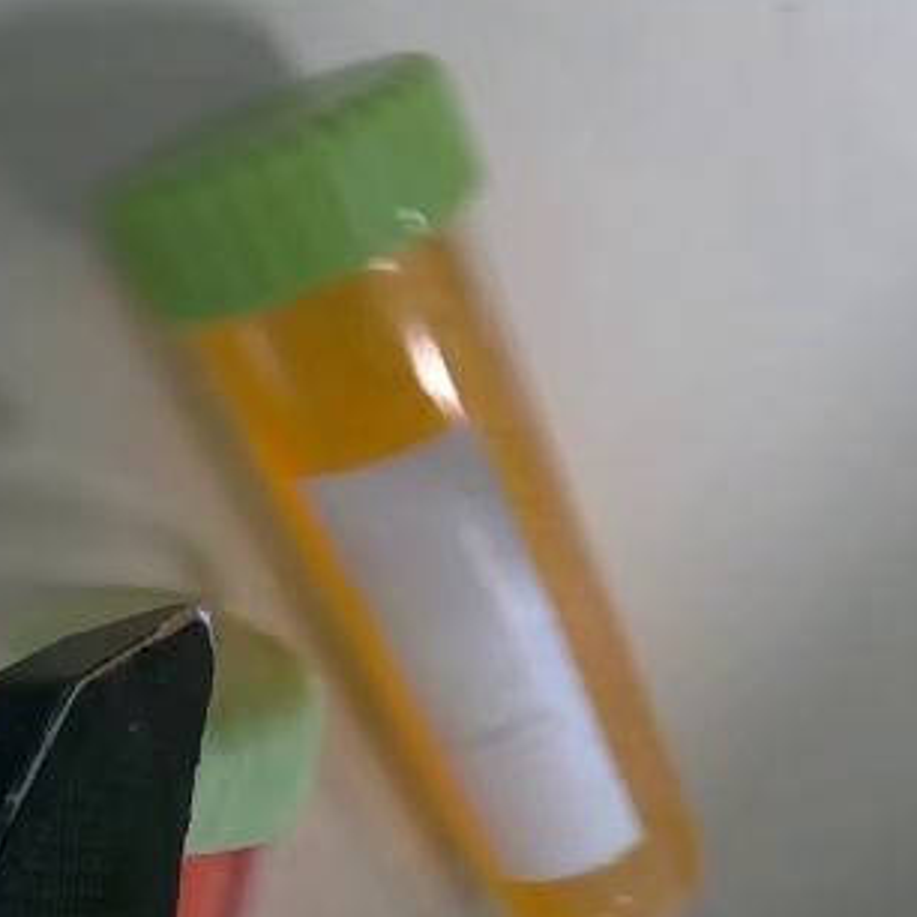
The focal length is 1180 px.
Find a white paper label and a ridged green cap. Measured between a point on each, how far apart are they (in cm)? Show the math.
White paper label: pixel (424, 537), depth ~ 11.9 cm
Ridged green cap: pixel (319, 181), depth ~ 10.3 cm
Difference across the image ~ 3.2 cm
Depth difference = 11.9 - 10.3 = 1.6 cm
Distance = sqrt(difference across the image**2 + depth difference**2) = sqrt(3.2**2 + 1.6**2) = 3.6 cm
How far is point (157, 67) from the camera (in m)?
0.117
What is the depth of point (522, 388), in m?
0.144
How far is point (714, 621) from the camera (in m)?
0.167
